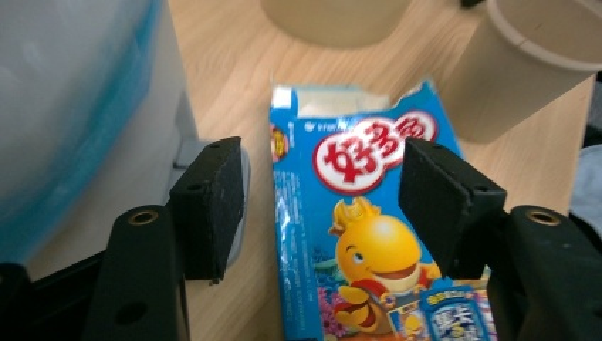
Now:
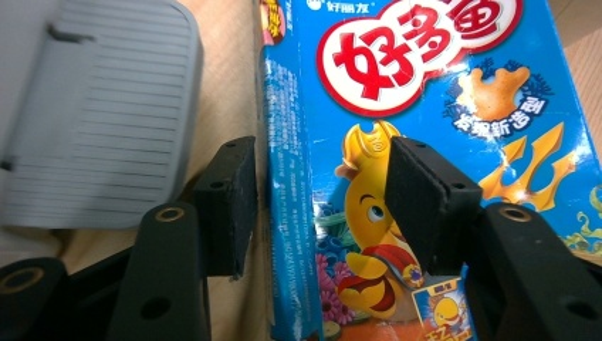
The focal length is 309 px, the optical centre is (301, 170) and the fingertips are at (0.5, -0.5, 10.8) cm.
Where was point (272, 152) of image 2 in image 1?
[277, 225]
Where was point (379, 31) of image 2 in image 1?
[353, 139]
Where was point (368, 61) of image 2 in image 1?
[346, 159]
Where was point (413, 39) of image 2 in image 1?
[375, 143]
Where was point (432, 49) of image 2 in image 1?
[387, 149]
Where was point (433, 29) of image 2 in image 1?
[387, 137]
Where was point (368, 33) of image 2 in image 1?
[345, 141]
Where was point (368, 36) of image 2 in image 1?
[346, 142]
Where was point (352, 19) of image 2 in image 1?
[335, 133]
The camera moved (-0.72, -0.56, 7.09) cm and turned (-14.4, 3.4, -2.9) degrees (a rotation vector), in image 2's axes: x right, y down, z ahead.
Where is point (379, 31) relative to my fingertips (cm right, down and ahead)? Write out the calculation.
Same point in image 1: (353, 139)
Lens distortion: small
With the camera's turn undone = (353, 139) rotated by (14.4, -3.4, 2.9) degrees = (340, 60)
Disparity in x = 340 - 379 = -39 px
Pixels from centre = 340 - 301 = 39 px
Depth = (focal length × move right - pixels from centre × move ahead) / disparity = (309 × (-0.72) - 39 × 7.09) / (-39) = (-222.48 - 276.51) / (-39) = -498.99 / (-39) = 12.8 cm
Right of the camera = (x - centre x) × depth / focal length = (379 - 301) × 12.8 / 309 = 3.2 cm
Down from the camera = (y - centre y) × depth / focal length = (31 - 170) × 12.8 / 309 = -5.8 cm
Offset = (right, down, depth) - fingertips = (3.2, -5.8, 12.8) - (0.5, -0.5, 10.8) = (2.7, -5.3, 2.0) cm
Between the fingers? no
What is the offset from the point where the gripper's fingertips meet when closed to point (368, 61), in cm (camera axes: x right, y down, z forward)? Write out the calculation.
Same point in image 1: (346, 159)
Lens distortion: small
With the camera's turn undone = (346, 159) rotated by (14.4, -3.4, 2.9) degrees = (331, 81)
Disparity in x = 331 - 368 = -37 px
Pixels from centre = 331 - 301 = 30 px
Depth = (focal length × move right - pixels from centre × move ahead) / disparity = (309 × (-0.72) - 30 × 7.09) / (-37) = (-222.48 - 212.7) / (-37) = -435.18 / (-37) = 11.8 cm
Right of the camera = (x - centre x) × depth / focal length = (368 - 301) × 11.8 / 309 = 2.6 cm
Down from the camera = (y - centre y) × depth / focal length = (61 - 170) × 11.8 / 309 = -4.2 cm
Offset = (right, down, depth) - fingertips = (2.6, -4.2, 11.8) - (0.5, -0.5, 10.8) = (2.1, -3.7, 1.0) cm
Between the fingers? no
